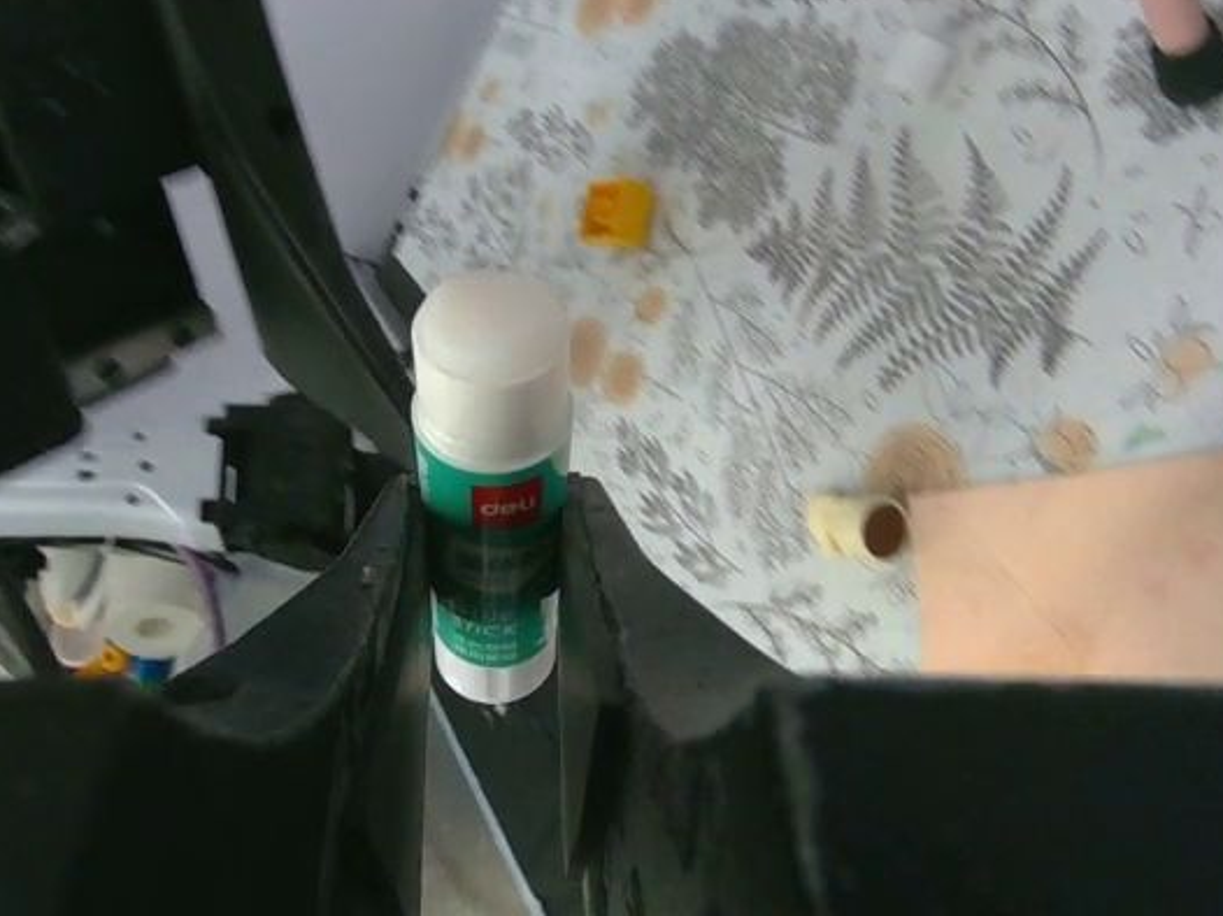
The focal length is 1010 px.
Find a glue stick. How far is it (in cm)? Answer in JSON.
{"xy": [489, 328], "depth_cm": 10.8}
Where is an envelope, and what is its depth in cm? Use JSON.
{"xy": [1112, 573], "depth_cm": 30.1}
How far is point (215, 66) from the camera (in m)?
0.212
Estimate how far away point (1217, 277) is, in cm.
29.5
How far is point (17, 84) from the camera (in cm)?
20.4
